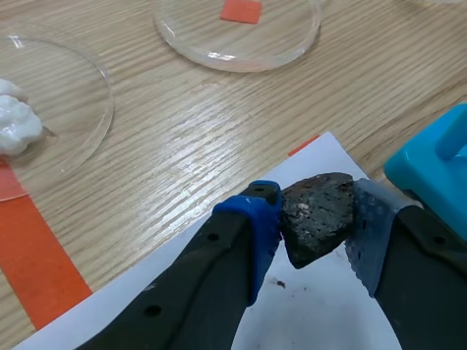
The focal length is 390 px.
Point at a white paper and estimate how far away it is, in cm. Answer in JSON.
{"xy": [331, 348], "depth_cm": 13.8}
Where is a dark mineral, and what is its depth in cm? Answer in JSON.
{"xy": [317, 212], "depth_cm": 11.7}
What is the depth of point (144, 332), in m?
0.068
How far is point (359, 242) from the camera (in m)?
0.125
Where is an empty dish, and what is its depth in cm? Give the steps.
Position in the image: (282, 30)
Edges: (153, 14), (321, 14)
Span in the image = 321 − 153 = 168 px
Real span ≈ 9.3 cm
Depth = focal length × real span / span in the image = 390 × 9.3 / 168 = 21.6 cm
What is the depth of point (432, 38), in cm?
22.8
